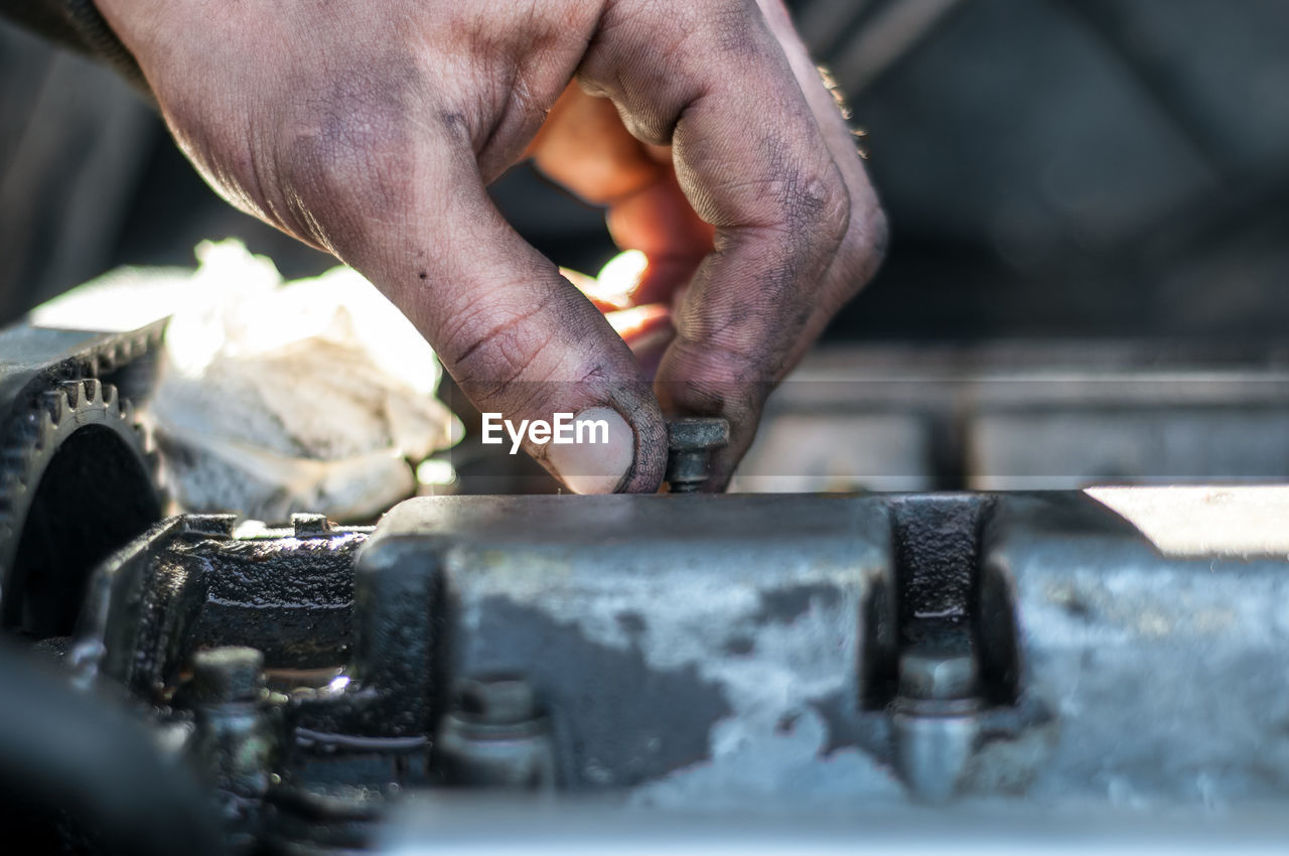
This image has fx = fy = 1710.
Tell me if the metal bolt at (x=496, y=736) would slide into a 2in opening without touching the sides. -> Yes.
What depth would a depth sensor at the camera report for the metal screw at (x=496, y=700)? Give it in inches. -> 11
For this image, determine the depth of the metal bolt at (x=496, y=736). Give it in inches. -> 11
